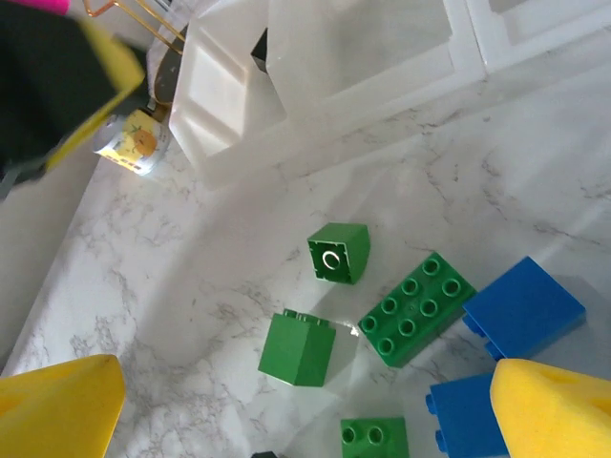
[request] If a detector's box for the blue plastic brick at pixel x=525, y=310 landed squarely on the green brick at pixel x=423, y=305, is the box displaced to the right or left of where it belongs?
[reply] left
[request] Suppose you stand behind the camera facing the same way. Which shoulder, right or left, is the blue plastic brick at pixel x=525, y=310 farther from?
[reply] left
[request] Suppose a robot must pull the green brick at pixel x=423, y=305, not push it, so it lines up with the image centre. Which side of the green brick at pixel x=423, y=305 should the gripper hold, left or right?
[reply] left
